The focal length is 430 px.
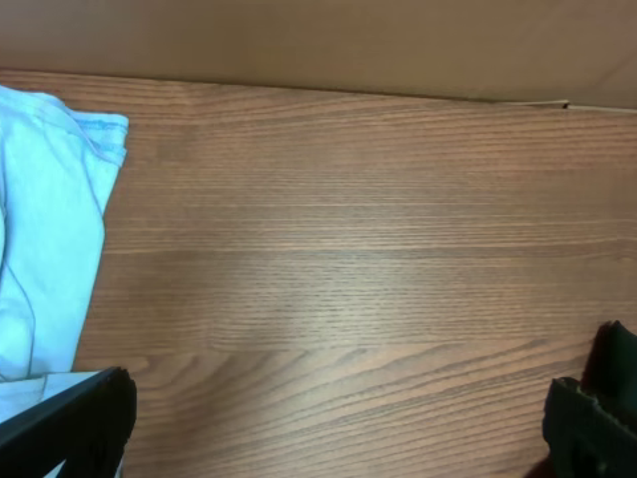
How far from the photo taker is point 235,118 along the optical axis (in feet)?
1.38

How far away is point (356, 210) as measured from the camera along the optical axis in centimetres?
41.7

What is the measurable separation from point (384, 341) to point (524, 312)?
15.0cm

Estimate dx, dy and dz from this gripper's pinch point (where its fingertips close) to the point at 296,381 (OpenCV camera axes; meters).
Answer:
(-0.023, 0.090, 0.282)

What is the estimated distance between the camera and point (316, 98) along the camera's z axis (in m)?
0.43

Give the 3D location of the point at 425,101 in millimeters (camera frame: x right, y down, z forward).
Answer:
(114, -146, 452)

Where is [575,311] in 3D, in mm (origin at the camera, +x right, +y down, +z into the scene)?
(265, 75, 428)

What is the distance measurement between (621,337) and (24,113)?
591 mm

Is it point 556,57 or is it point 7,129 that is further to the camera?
point 556,57

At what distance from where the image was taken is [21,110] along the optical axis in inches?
14.56

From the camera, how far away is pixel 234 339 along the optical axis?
0.38m

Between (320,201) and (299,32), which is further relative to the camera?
(320,201)

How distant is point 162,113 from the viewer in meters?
0.41

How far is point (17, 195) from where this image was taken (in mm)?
363

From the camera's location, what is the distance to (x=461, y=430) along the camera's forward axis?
0.39 metres

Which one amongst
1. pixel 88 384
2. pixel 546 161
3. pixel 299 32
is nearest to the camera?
pixel 88 384

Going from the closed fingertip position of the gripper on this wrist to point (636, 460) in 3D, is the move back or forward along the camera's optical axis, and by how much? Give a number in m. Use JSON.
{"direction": "back", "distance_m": 0.030}

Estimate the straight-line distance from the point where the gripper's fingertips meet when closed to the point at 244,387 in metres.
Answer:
0.30

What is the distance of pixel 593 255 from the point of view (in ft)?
1.46

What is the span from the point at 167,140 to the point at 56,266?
143mm

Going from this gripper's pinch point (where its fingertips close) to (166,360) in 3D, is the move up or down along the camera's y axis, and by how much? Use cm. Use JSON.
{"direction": "down", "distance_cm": 6.8}

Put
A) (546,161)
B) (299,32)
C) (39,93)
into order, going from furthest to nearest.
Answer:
(546,161) → (39,93) → (299,32)

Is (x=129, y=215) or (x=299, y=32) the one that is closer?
(x=299, y=32)

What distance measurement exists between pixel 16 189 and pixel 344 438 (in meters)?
0.34

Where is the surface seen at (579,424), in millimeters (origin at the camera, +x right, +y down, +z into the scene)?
(50, 36, 79)

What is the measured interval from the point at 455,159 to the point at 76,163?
356 millimetres

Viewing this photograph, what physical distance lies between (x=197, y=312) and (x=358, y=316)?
0.14 m
